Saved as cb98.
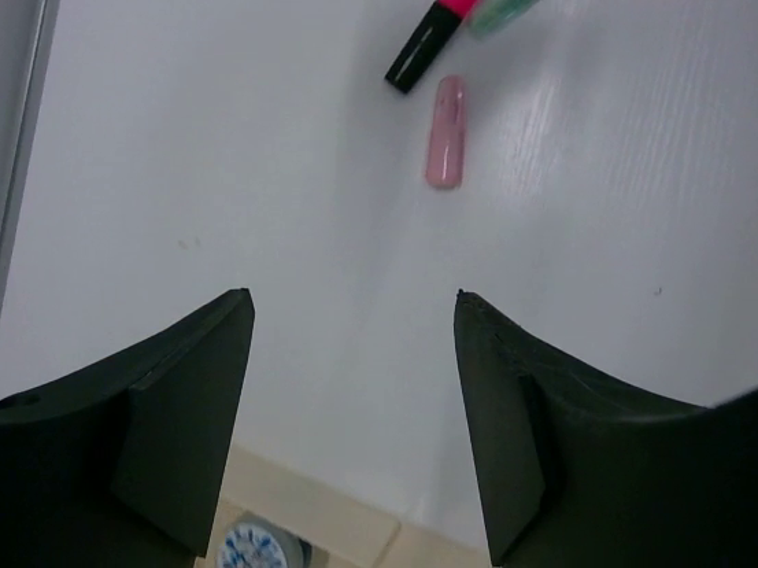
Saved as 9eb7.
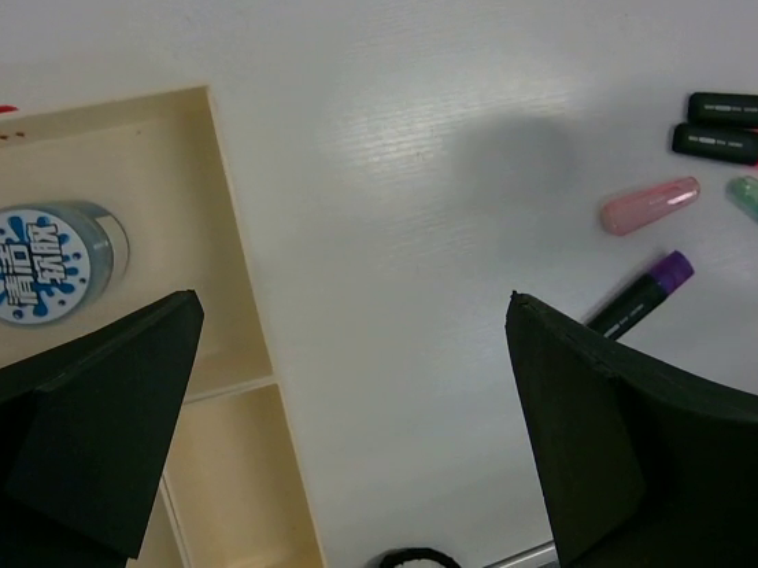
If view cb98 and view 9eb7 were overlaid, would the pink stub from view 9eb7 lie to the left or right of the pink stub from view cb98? right
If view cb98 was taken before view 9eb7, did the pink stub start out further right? no
